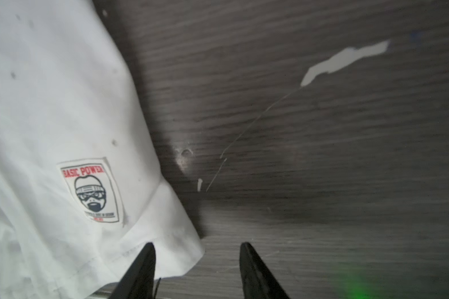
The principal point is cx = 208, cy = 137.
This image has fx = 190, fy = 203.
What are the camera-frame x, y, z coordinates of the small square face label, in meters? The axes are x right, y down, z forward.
-0.063, 0.019, 0.107

